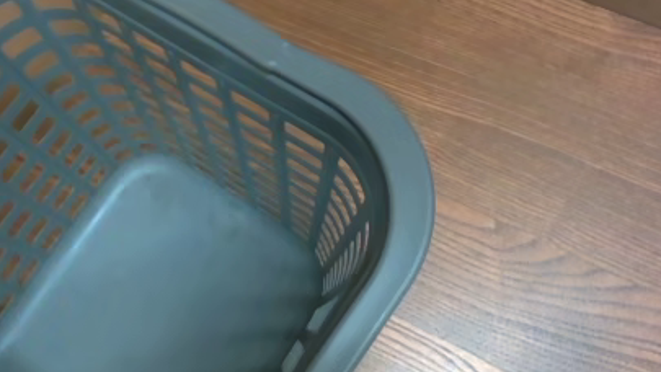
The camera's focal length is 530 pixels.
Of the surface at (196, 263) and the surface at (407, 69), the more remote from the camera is the surface at (407, 69).
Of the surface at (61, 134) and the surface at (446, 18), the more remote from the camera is the surface at (446, 18).
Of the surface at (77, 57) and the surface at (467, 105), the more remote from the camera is the surface at (467, 105).
